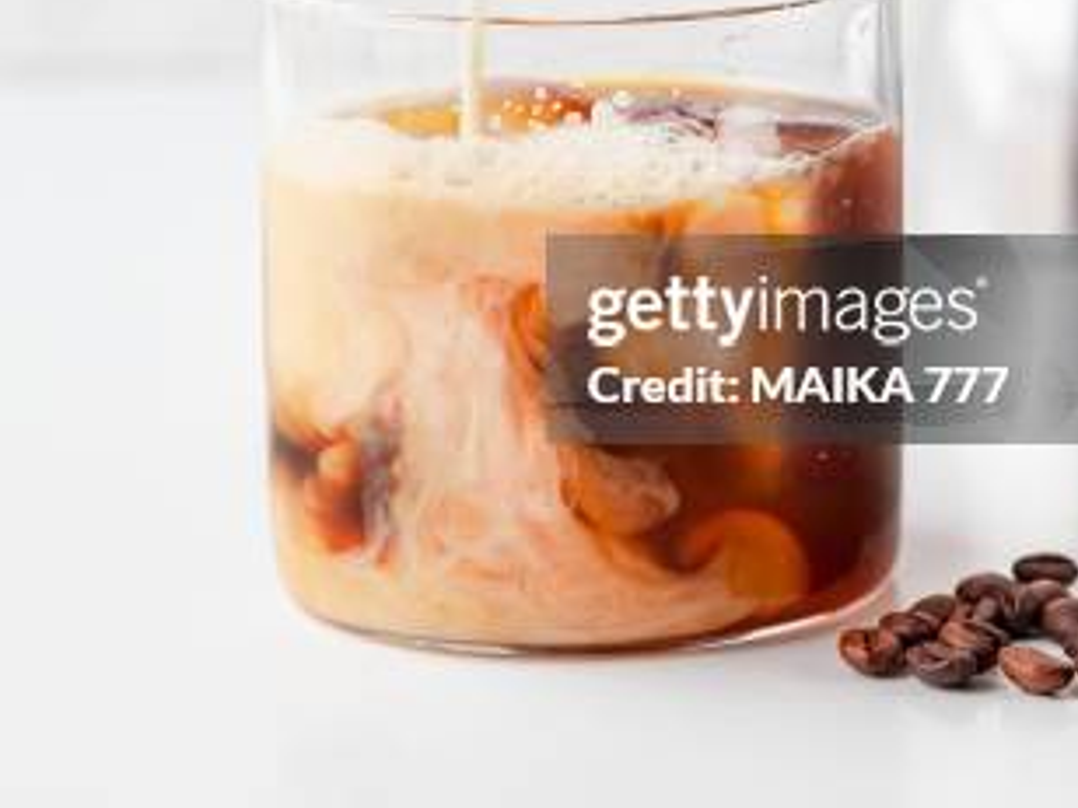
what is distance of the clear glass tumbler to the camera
0.631m
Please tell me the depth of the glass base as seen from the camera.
0.644m
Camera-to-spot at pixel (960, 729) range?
0.622m
